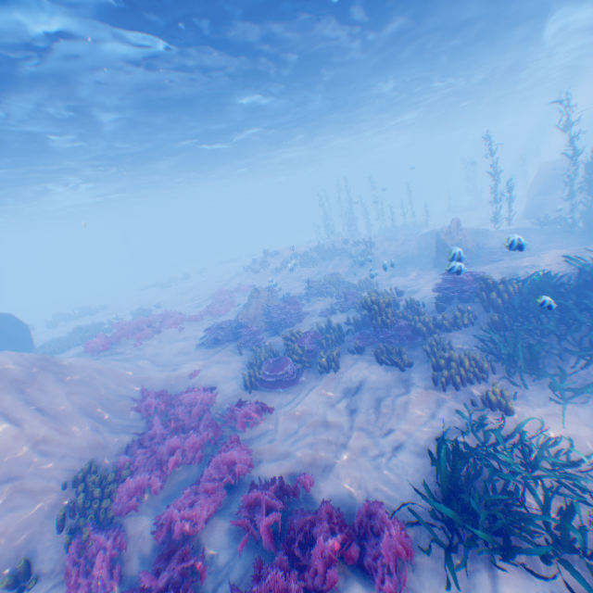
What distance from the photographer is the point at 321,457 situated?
718 cm

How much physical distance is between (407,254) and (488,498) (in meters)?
18.8

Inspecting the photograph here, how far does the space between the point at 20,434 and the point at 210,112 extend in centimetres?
1929

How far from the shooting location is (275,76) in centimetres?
1619

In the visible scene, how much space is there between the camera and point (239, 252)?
61406 mm

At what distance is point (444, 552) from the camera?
457cm

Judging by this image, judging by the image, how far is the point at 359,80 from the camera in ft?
63.9

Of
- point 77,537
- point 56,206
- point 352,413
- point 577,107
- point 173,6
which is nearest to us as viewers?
point 77,537

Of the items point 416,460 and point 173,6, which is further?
point 173,6

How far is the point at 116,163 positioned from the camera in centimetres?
2522

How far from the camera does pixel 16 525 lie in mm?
6180

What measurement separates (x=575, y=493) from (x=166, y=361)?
13.7m

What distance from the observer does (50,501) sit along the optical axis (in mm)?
6699

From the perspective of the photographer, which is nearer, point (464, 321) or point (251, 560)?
point (251, 560)

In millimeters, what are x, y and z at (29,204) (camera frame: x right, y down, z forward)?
(-29413, -10144, 32625)

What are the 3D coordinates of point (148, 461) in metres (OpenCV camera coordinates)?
(-3.84, 4.29, 7.70)

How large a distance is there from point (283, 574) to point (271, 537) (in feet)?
2.90

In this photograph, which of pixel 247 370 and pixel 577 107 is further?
pixel 577 107

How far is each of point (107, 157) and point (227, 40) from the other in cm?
1612

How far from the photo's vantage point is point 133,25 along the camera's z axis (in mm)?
10062

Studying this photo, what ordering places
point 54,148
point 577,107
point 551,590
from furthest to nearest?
1. point 577,107
2. point 54,148
3. point 551,590

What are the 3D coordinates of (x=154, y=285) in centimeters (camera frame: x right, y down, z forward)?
(-1937, -145, 4038)

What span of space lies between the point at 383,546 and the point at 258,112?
2398cm
